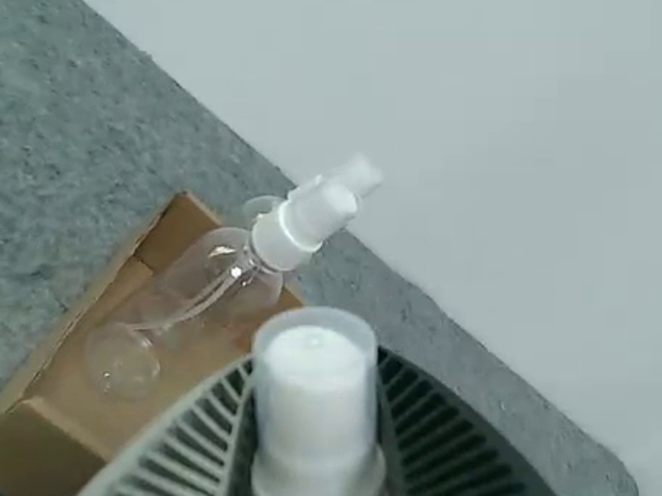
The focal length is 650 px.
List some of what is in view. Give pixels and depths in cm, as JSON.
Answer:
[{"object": "cardboard box", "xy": [25, 435], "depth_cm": 20.4}]

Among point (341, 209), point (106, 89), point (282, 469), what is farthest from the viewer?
point (106, 89)

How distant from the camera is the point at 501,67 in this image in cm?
47.9

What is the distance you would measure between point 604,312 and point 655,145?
18.2cm

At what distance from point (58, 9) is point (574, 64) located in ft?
1.103

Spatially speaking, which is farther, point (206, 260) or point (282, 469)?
point (206, 260)

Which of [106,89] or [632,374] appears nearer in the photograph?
[106,89]

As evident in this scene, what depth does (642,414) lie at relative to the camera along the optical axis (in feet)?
2.304

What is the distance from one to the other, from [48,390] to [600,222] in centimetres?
45.7

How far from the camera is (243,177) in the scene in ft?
1.483

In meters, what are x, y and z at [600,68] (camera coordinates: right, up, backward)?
(0.194, 0.129, -0.471)

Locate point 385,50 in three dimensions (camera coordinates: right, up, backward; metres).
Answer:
(0.040, 0.143, -0.483)

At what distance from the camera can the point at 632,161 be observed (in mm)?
514

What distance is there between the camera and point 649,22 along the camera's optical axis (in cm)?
44.7

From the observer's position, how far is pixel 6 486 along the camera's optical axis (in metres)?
0.219

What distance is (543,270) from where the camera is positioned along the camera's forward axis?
596 millimetres

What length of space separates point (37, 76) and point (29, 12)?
45 millimetres

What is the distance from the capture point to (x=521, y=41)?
46.5 centimetres
